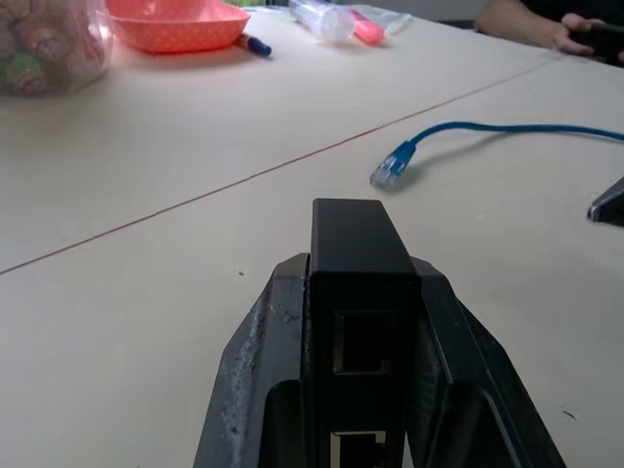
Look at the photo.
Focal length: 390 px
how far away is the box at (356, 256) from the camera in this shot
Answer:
~7.3 centimetres.
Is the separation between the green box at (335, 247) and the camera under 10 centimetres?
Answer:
No green box visible.
